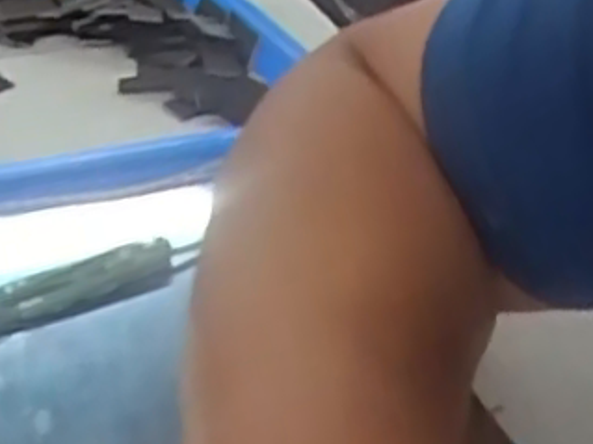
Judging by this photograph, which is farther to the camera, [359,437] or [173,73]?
[173,73]

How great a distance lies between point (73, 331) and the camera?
0.423 m

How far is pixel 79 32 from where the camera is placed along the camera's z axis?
0.679 metres

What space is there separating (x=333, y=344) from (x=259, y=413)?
31mm

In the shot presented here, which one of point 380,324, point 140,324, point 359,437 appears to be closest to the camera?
point 359,437

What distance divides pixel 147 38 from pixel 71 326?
0.982 feet

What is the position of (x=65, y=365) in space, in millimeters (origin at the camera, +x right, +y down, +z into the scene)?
(-83, 52, 404)

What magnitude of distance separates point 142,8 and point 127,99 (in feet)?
0.314

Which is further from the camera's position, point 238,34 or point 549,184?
point 238,34

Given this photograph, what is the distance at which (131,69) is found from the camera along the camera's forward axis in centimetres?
66.4

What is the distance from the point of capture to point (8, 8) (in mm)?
692

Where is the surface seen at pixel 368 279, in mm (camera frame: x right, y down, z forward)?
(21, 17, 318)

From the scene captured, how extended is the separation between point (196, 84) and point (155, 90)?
24 mm

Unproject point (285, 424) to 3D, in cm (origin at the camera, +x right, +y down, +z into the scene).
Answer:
(-0.3, 5.0, 27.4)

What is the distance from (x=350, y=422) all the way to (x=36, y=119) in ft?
1.278

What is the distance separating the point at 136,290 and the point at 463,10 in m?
0.177

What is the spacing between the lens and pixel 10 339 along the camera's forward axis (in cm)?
41.5

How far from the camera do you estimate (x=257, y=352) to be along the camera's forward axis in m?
0.307

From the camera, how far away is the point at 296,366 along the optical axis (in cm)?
29.5

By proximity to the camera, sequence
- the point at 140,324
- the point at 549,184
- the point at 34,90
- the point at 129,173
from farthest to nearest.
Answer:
the point at 34,90
the point at 129,173
the point at 140,324
the point at 549,184

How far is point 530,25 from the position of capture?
1.098 feet

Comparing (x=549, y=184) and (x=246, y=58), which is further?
(x=246, y=58)

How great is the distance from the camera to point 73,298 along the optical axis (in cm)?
44.3
